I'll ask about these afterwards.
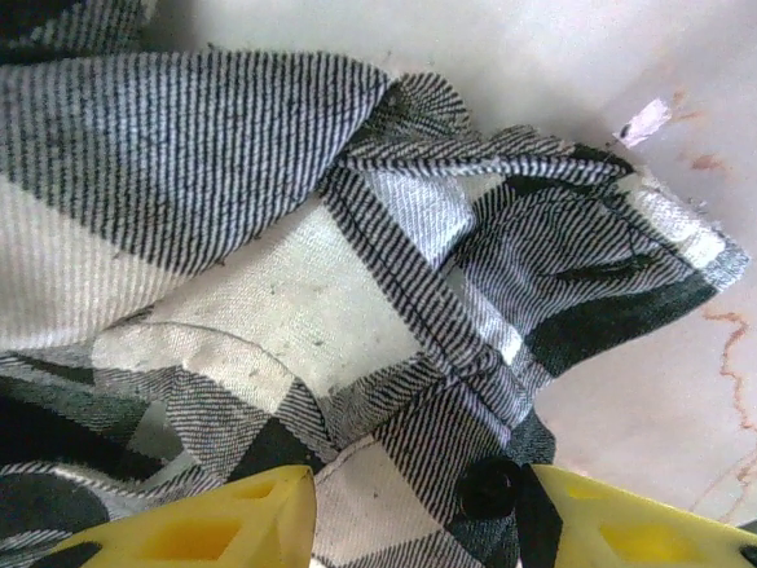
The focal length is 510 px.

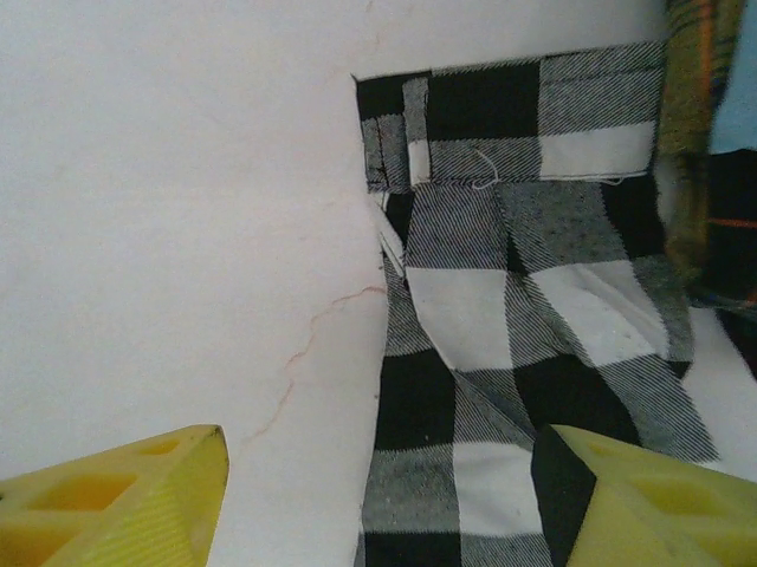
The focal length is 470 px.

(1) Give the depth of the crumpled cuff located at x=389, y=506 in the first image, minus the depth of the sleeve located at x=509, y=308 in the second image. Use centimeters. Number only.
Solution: -7.8
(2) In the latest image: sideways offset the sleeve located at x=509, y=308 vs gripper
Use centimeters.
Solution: 4.7 right
